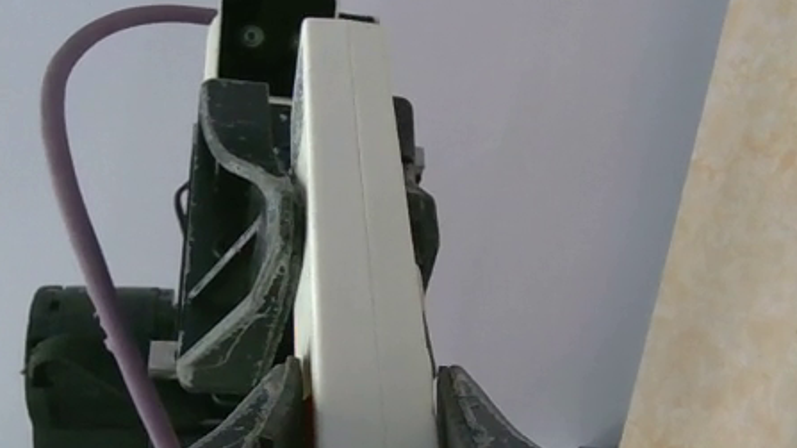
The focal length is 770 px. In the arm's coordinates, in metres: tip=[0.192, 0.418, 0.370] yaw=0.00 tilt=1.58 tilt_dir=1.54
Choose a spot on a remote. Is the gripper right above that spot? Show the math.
Remote: pixel (355, 252)
Where the gripper would land: right of the picture
Gap right in the picture ≈ 0.023 m (measured in the arm's xy plane; from this camera angle, the point appears left of the landing spot)
Gap up in the picture ≈ 0.009 m
Picture right, in the arm's axes = (cos(yaw), sin(yaw)) = (cos(0.00), sin(0.00)) = (1.000, 0.000)
Picture up, in the arm's axes = (-sin(yaw), cos(yaw)) = (0.000, 1.000)
Move = gap right × picture right + gap up × picture up = 0.023 × (1.000, 0.000) + 0.009 × (0.000, 1.000) = (0.023, 0.009) m
Target = tip + move = (0.192, 0.418) + (0.023, 0.009) = (0.215, 0.427) m
Length of the move = √(0.023² + 0.009²) = 0.025 m
Lined up (within 0.02 m)? 0.025 ≥ 0.02, so no
